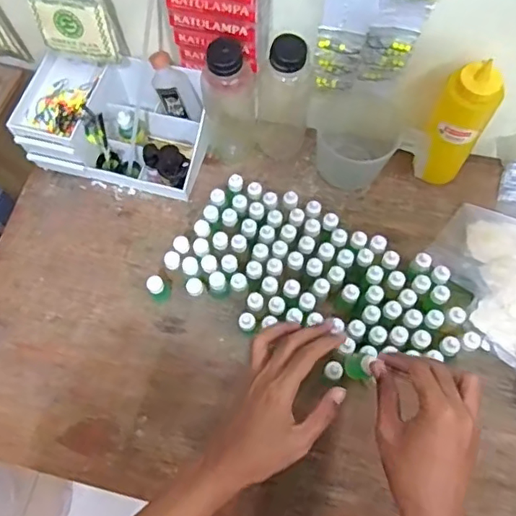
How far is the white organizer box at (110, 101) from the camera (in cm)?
72.3
